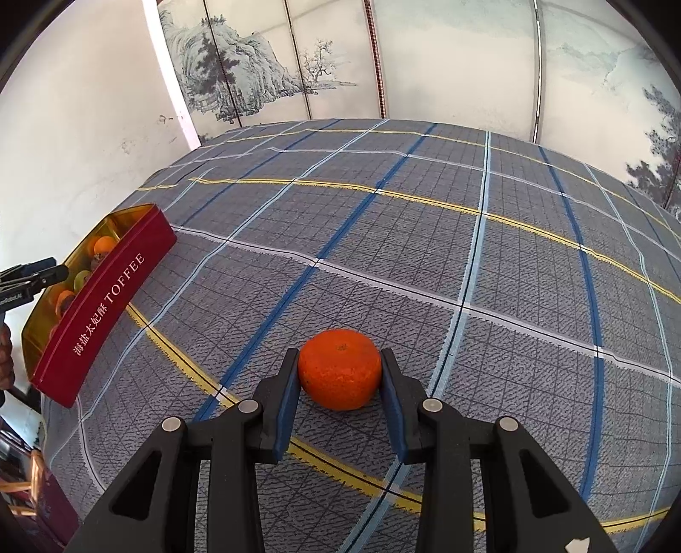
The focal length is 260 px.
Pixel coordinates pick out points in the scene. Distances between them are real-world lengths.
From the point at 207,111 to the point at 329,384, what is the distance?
1.825 metres

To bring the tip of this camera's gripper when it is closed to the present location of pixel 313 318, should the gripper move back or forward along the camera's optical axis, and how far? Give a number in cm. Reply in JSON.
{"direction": "forward", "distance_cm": 2.7}

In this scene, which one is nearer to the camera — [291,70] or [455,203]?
[455,203]

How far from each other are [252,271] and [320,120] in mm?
493

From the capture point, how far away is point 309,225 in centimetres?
22.2

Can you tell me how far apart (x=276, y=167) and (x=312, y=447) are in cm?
34.3

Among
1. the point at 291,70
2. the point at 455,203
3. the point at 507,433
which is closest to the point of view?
the point at 507,433

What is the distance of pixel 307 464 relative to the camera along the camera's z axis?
0.102m

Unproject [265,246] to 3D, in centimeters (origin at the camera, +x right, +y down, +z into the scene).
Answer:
(-6.2, -3.6, 21.3)

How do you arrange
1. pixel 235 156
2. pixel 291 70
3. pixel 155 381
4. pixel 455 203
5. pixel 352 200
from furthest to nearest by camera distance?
pixel 291 70
pixel 235 156
pixel 352 200
pixel 455 203
pixel 155 381

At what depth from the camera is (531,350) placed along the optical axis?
0.116 meters

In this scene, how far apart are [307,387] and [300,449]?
0.037 metres

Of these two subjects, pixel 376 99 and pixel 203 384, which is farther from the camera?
pixel 376 99

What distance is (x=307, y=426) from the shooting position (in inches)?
4.51

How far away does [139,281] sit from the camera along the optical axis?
210mm

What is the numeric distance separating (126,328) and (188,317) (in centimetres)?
7.9

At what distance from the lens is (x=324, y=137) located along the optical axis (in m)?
0.405

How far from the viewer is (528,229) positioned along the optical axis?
18.1 cm

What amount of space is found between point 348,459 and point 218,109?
1.760m

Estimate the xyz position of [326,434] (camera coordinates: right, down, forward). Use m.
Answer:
(-0.006, 0.069, 0.111)

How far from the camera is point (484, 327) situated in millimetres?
132

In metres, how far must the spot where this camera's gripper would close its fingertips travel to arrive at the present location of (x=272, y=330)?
0.050

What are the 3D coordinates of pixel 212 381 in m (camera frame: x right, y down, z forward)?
(-0.075, 0.055, 0.136)

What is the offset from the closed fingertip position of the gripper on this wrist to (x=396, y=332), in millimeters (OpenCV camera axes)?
(31, -13, 13)

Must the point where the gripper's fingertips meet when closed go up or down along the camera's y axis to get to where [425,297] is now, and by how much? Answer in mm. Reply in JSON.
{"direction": "up", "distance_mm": 32}

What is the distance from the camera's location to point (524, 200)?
0.209 m
